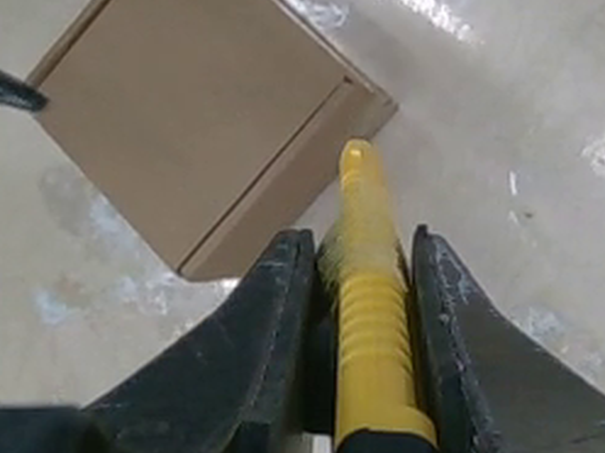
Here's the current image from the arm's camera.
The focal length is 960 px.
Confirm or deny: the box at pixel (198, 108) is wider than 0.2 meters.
nope
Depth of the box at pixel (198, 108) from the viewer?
0.376 meters
